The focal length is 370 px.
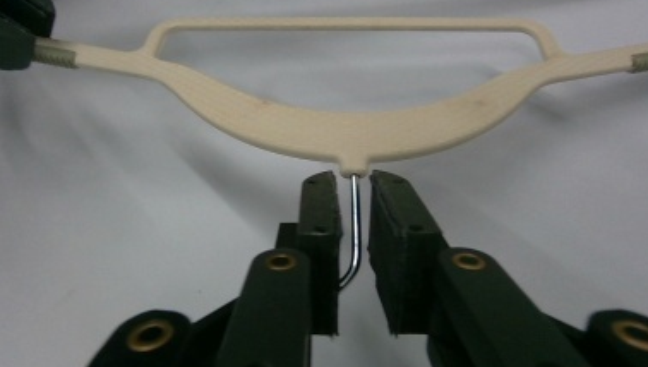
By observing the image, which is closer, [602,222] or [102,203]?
[602,222]

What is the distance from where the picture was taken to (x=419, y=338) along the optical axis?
0.11 m

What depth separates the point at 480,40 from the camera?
0.18m

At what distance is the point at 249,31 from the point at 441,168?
0.14 m

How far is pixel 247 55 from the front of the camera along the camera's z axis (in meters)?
0.20

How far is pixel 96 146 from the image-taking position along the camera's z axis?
0.592 feet

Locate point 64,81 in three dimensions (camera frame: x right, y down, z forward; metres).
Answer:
(-0.151, -0.059, 0.213)

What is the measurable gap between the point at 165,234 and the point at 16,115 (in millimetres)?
135

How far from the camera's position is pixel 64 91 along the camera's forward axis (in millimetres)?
208

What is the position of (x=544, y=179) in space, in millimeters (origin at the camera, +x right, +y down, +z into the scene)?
(80, -2, 135)

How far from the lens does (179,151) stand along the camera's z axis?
170 millimetres

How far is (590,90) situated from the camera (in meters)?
0.15

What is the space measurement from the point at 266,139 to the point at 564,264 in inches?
3.98

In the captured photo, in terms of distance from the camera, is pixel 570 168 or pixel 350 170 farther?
pixel 570 168

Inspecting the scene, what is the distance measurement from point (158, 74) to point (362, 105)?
0.09m

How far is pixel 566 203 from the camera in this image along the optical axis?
129 millimetres

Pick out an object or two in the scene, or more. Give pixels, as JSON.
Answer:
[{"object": "thin metal hook wire", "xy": [354, 223]}]

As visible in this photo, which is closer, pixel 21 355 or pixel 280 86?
pixel 21 355
